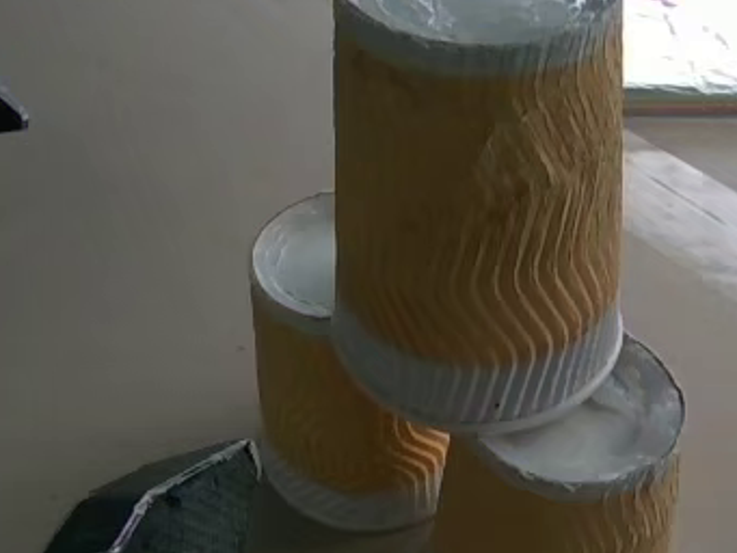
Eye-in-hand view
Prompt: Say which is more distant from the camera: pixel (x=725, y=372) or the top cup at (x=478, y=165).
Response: pixel (x=725, y=372)

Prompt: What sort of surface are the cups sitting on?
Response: A plain, smooth grayish-beige surface

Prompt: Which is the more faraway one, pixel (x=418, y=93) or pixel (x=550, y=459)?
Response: pixel (x=550, y=459)

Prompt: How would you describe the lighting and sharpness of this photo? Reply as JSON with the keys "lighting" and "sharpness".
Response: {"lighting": "dim and uneven, with a bright patch at the top right", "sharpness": "somewhat soft and grainy"}

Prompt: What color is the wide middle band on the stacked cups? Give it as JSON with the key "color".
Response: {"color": "brownish orange"}

